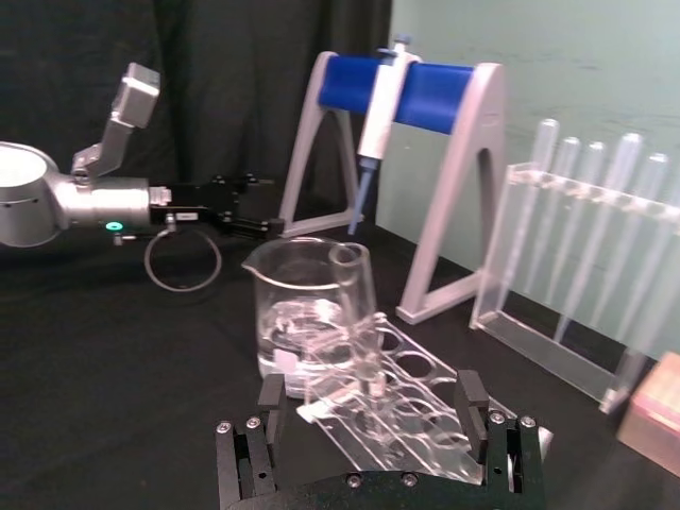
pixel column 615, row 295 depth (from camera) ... 713 millimetres
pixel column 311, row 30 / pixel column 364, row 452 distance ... 847 millimetres
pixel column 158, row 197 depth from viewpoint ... 456 millimetres
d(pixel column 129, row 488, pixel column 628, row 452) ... 383 millimetres
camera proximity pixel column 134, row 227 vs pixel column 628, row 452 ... pixel column 628, row 452
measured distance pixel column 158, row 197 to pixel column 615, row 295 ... 732 millimetres
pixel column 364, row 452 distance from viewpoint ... 311 millimetres
